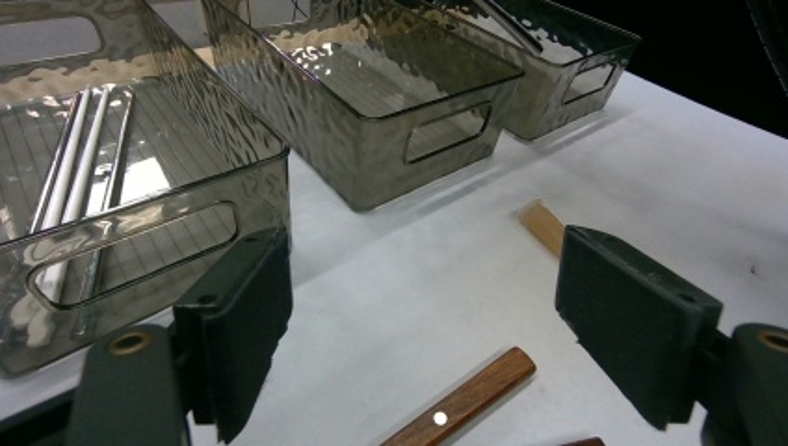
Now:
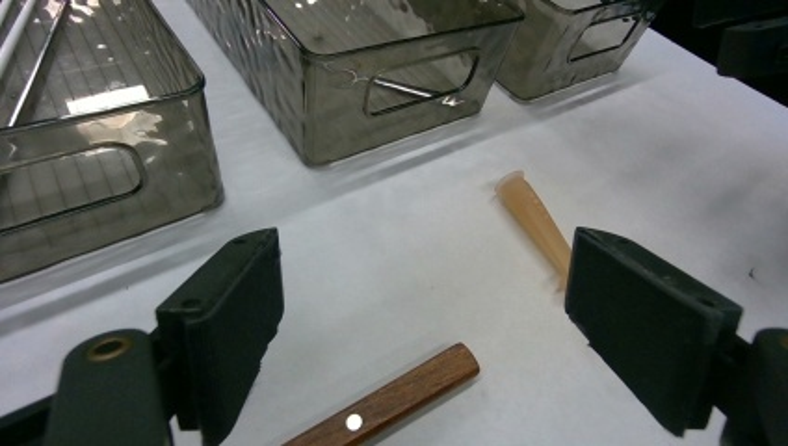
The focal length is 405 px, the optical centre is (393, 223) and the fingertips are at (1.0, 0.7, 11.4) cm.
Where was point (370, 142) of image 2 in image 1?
[407, 186]
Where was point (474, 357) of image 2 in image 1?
[530, 358]
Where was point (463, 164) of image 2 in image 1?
[487, 198]
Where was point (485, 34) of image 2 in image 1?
[495, 90]
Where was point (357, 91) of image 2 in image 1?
[399, 145]
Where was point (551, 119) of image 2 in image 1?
[554, 154]
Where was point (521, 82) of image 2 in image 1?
[523, 126]
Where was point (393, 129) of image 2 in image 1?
[424, 174]
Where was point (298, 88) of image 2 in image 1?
[350, 146]
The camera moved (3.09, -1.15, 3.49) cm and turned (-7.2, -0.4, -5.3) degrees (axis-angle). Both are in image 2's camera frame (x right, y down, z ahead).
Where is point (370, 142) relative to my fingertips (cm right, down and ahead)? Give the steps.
Same point in image 1: (407, 186)
Lens distortion: small
Corrected for the turn = (407, 186) rotated by (7.2, 0.4, 5.3) degrees = (416, 135)
Shift in x = 416 − 370 = 46 px
Pixels from centre = 416 − 393 = 23 px
Depth = (focal length × move right − pixels from centre × move ahead) ÷ shift = (405 × 3.09 − 23 × 3.49) ÷ 46 = (1251.45 − 80.27) ÷ 46 = 1171.18 ÷ 46 = 25.5 cm
Right of the camera = (x − centre x) × depth ÷ focal length = (370 − 393) × 25.5 ÷ 405 = -1.4 cm
Down from the camera = (y − centre y) × depth ÷ focal length = (142 − 223) × 25.5 ÷ 405 = -5.1 cm
Offset = (right, down, depth) − fingertips = (-1.4, -5.1, 25.5) − (1.0, 0.7, 11.4) = (-2.4, -5.8, 14.1) cm
Would the fingertips close on that exact spot? no
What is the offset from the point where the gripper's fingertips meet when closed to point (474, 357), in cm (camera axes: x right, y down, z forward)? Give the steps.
Same point in image 1: (530, 358)
Lens distortion: small
Corrected for the turn = (530, 358) rotated by (7.2, 0.4, 5.3) degrees = (518, 315)
Shift in x = 518 − 474 = 44 px
Pixels from centre = 518 − 393 = 125 px
Depth = (focal length × move right − pixels from centre × move ahead) ÷ shift = (405 × 3.09 − 125 × 3.49) ÷ 44 = (1251.45 − 436.25) ÷ 44 = 815.2 ÷ 44 = 18.5 cm
Right of the camera = (x − centre x) × depth ÷ focal length = (474 − 393) × 18.5 ÷ 405 = 3.7 cm
Down from the camera = (y − centre y) × depth ÷ focal length = (357 − 223) × 18.5 ÷ 405 = 6.1 cm
Offset = (right, down, depth) − fingertips = (3.7, 6.1, 18.5) − (1.0, 0.7, 11.4) = (2.7, 5.4, 7.1) cm
Would the fingertips close on that exact spot? no
